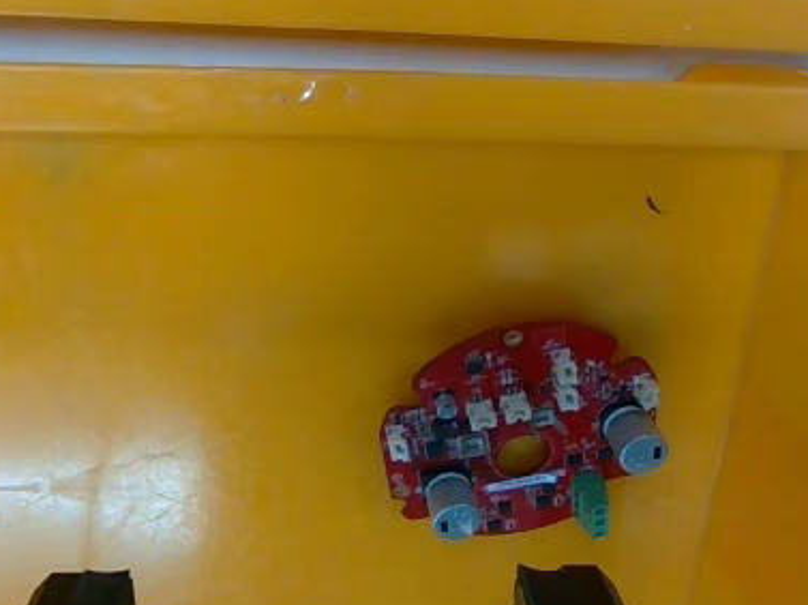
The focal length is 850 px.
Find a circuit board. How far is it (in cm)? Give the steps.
Pixel: (521, 421)
Endpoints: (381, 445), (653, 411)
Size in pixels = √((653 - 381)² + (445 - 411)²) = 274 px
Actual size ≈ 8.8 cm
Distance = focal length · actual size / size in pixels = 850 · 8.8 / 274 = 27.3 cm
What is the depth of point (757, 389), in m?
0.279
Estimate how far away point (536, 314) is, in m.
0.271
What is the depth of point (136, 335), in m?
0.262
